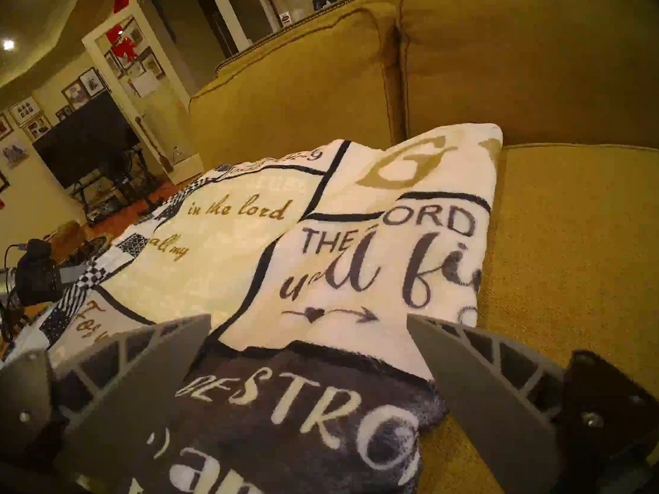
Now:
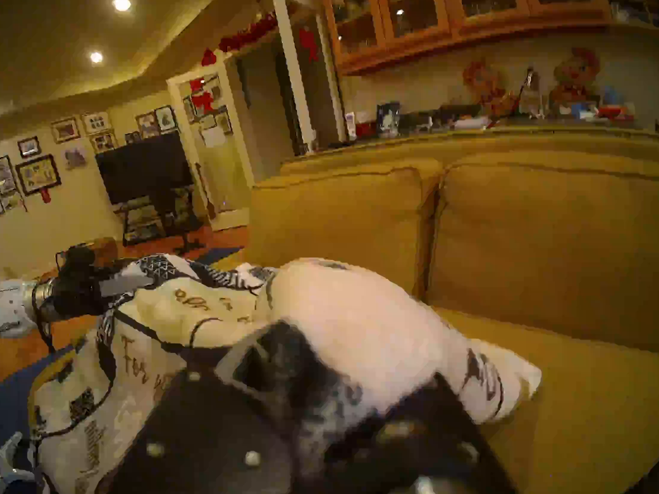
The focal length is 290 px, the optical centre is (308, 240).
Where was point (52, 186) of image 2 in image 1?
[1, 190]
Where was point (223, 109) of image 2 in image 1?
[148, 51]
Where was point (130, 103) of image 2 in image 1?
[52, 78]
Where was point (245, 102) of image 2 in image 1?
[170, 37]
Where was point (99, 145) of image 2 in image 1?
[33, 132]
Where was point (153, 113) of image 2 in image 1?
[78, 81]
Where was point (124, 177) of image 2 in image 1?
[67, 157]
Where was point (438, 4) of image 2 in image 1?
out of view
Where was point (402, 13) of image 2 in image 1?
out of view
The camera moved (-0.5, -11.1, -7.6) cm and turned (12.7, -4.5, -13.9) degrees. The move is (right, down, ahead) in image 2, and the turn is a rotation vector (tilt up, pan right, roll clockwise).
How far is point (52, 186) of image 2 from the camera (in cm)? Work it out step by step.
Same point in image 1: (1, 190)
Lens distortion: too large to triangulate
Estimated depth ≈ 387.5 cm
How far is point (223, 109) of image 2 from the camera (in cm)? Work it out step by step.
Same point in image 1: (148, 51)
Lens distortion: too large to triangulate
Estimated depth ≈ 353.2 cm
